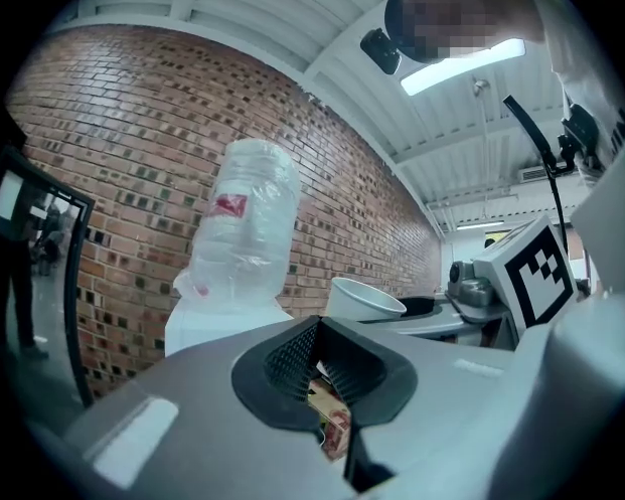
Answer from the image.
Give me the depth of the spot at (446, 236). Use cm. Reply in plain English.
The z-distance from the camera to the spot at (446, 236) is 355.5 cm.
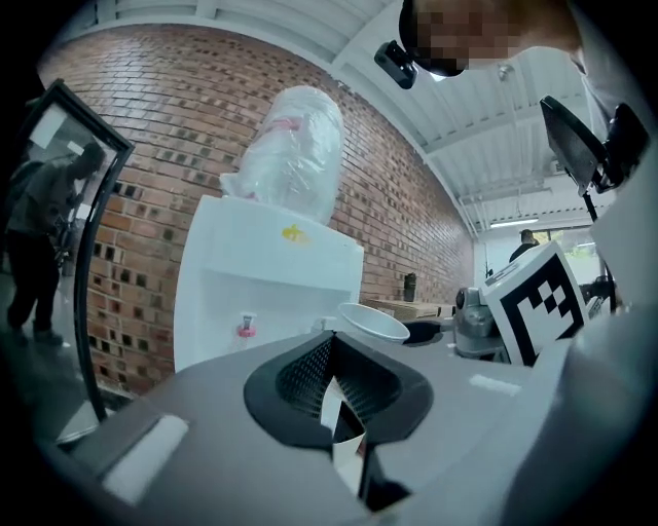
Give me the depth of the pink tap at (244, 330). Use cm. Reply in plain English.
The z-distance from the camera to the pink tap at (244, 330) is 16.3 cm.
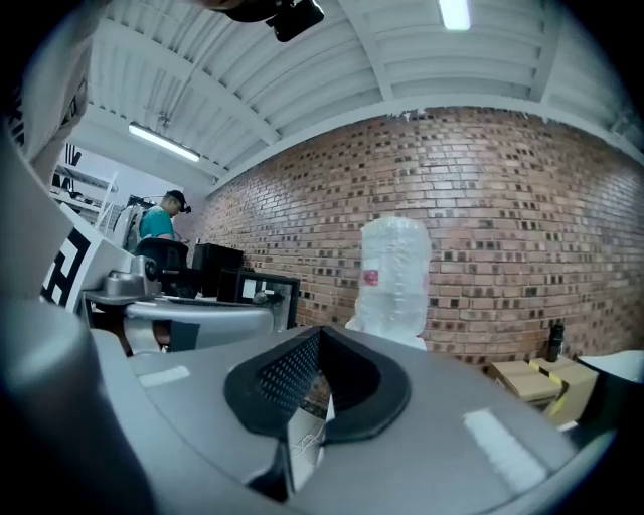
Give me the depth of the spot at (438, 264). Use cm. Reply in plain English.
The z-distance from the camera to the spot at (438, 264) is 67.2 cm.
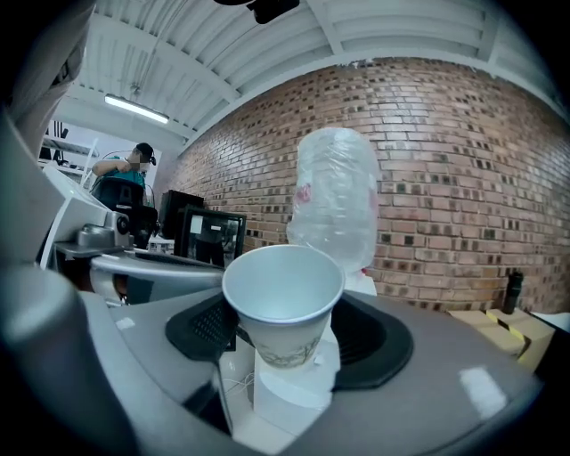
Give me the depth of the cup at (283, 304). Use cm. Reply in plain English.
The z-distance from the camera to the cup at (283, 304) is 10.0 cm.
